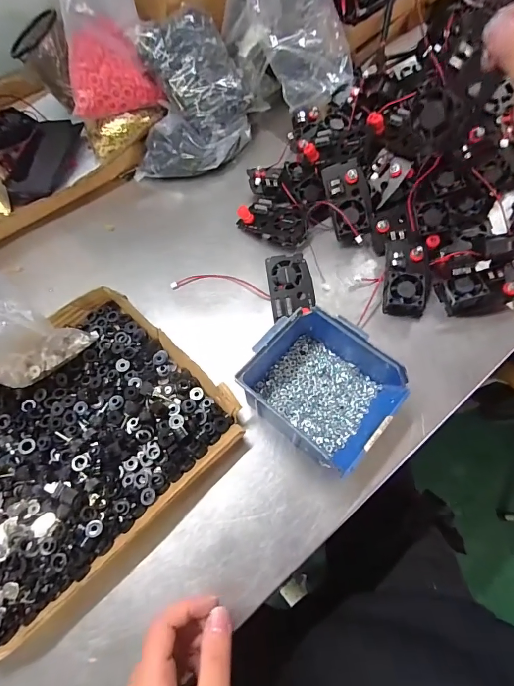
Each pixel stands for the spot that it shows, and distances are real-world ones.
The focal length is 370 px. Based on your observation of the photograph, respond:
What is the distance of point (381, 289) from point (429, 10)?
0.720 metres

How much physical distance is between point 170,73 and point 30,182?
28.0 centimetres

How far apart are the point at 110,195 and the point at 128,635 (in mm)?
540

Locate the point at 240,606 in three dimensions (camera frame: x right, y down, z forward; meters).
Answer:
(-0.014, 0.235, 0.328)

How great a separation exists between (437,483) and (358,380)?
2.928ft

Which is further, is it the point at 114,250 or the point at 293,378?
the point at 114,250

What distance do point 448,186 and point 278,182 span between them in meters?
0.227

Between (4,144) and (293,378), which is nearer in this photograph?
(293,378)

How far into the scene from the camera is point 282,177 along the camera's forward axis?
536 mm

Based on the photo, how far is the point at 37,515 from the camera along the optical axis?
352mm

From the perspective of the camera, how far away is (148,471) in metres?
0.375

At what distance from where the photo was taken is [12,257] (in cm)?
49.7

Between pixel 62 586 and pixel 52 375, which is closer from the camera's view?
pixel 62 586

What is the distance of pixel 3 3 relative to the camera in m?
0.527

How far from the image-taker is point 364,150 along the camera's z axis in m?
0.492

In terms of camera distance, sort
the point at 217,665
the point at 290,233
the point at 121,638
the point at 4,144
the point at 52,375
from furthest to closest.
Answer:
the point at 4,144
the point at 290,233
the point at 52,375
the point at 121,638
the point at 217,665

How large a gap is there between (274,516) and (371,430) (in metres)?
0.127

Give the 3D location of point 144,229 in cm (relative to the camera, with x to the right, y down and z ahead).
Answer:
(-16.1, -16.2, 53.2)

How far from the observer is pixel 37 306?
45.4 centimetres

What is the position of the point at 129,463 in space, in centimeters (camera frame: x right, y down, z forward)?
(-13.0, 12.3, 37.6)

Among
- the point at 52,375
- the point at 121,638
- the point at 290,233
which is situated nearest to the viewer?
the point at 121,638

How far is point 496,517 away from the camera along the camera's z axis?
103.4 centimetres

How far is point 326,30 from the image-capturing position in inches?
22.79
